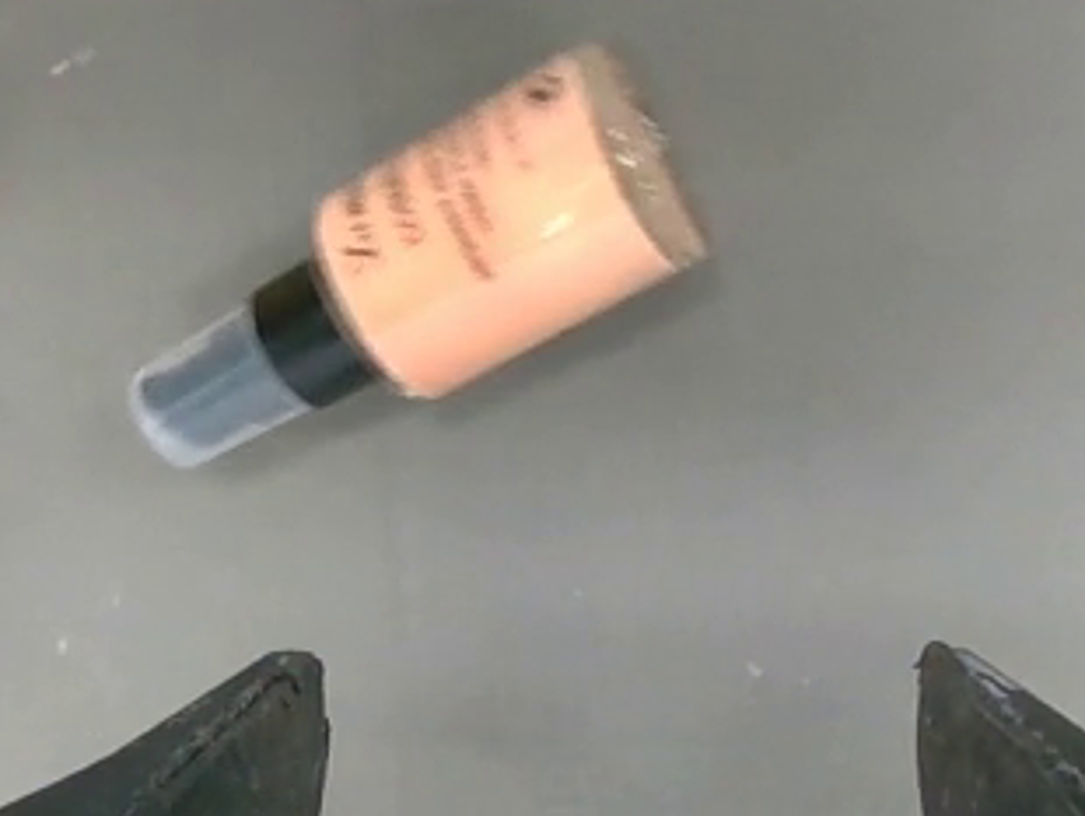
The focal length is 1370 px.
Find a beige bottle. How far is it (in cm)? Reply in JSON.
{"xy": [537, 211], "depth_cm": 19.8}
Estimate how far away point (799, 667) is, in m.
0.230
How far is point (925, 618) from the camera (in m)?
0.224
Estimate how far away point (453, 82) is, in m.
0.233
